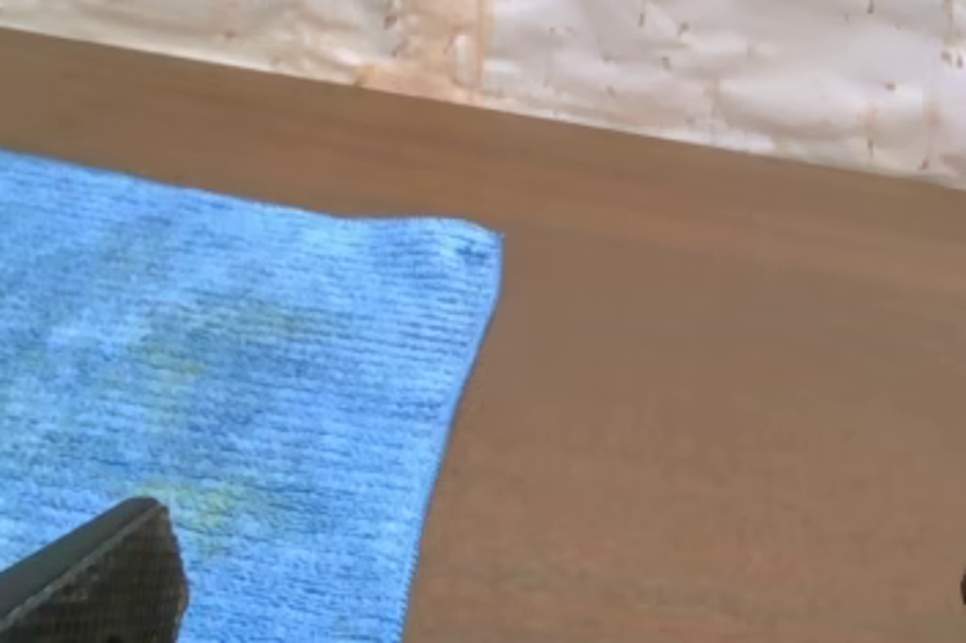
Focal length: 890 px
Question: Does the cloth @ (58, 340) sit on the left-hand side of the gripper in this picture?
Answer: Yes.

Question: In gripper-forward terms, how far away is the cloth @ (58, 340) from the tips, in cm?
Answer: 21.4 cm.

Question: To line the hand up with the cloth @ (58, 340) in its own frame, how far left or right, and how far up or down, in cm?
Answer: 21.4 cm left / 12.7 cm down.

